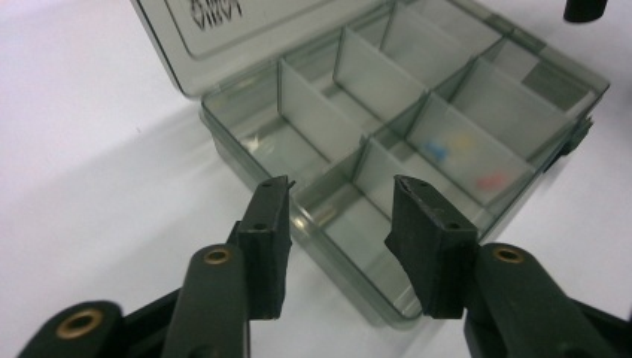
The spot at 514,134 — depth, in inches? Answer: 7.8 inches.
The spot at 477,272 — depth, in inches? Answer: 2.7 inches.
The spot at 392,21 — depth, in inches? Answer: 8.5 inches.
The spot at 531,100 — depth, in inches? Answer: 7.0 inches.
